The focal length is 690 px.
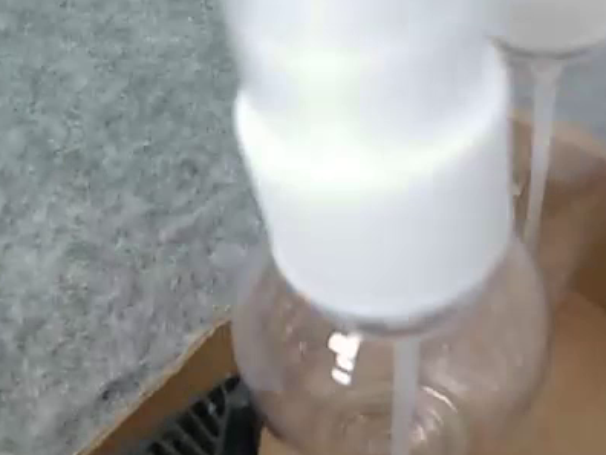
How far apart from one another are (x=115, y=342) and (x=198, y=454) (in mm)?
144

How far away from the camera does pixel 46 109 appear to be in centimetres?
31.0

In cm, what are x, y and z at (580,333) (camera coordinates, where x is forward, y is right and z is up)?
(20.5, 8.5, -3.2)

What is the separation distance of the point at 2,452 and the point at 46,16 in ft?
0.70

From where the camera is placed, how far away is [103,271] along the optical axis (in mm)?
261

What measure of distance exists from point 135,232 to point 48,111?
0.258ft

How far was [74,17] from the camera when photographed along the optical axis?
1.130ft

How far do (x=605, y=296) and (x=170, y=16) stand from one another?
23.8 cm

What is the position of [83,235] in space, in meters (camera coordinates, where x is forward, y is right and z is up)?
(0.271, -0.084, -0.003)

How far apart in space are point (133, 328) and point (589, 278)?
0.15 m

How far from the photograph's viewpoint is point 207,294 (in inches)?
9.97

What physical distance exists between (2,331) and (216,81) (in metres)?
0.14

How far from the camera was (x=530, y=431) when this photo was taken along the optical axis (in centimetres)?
19.0

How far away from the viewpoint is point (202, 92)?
0.31m

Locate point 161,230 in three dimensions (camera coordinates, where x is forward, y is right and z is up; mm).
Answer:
(271, -54, -1)

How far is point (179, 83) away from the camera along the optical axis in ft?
1.03

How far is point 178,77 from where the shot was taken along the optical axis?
1.041 ft

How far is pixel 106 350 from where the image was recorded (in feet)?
0.80
